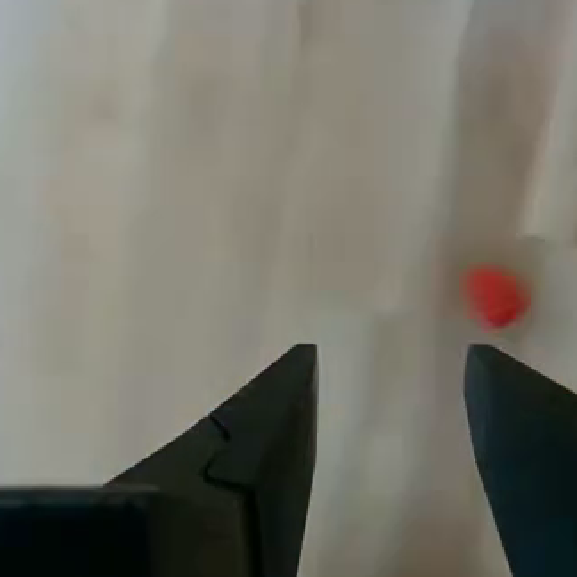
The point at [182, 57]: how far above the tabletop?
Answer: about 0.0 centimetres
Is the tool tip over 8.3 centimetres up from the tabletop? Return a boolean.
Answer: true
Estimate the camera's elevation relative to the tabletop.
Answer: about 26.0 centimetres
